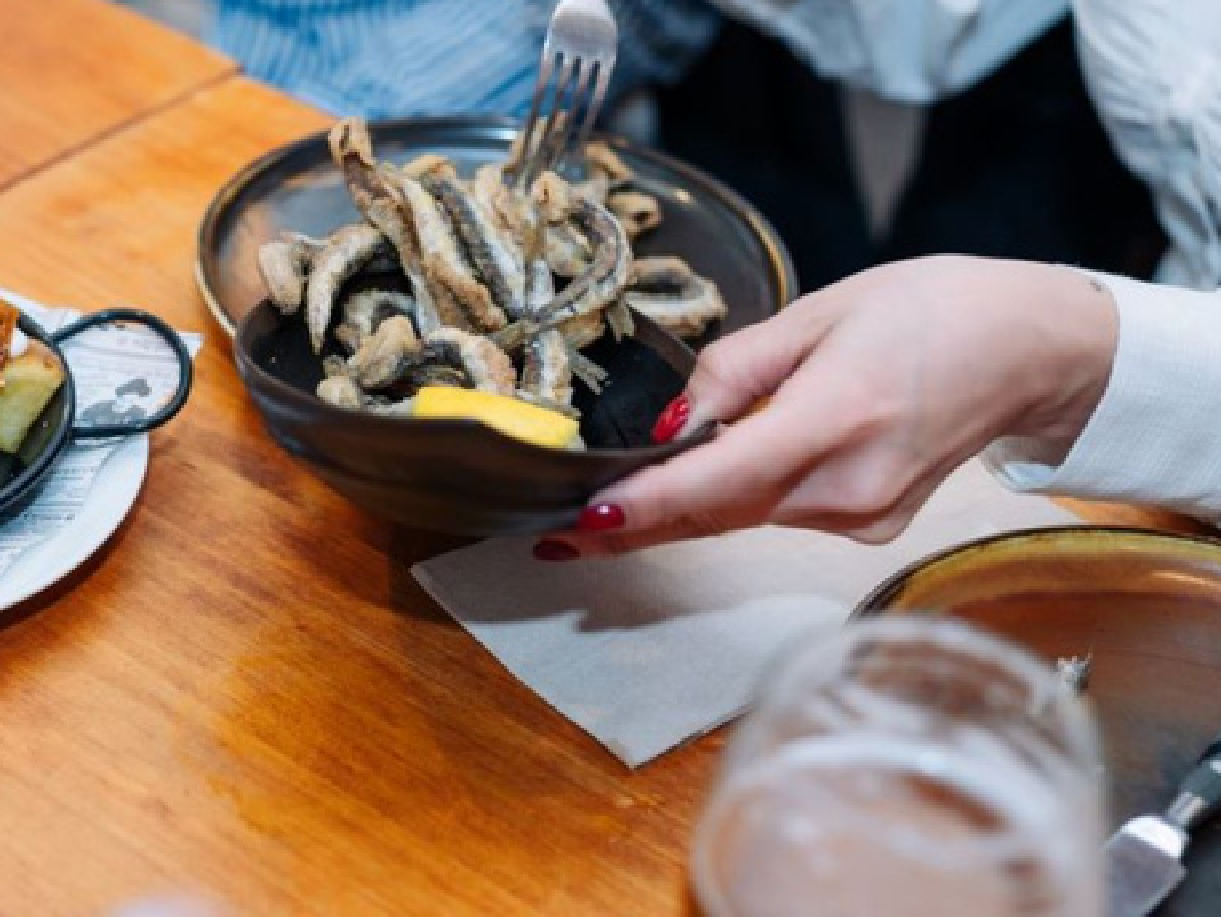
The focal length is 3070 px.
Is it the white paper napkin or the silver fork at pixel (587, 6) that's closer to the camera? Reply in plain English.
The white paper napkin.
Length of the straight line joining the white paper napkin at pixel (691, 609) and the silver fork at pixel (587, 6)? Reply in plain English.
Best guess: 257 mm.
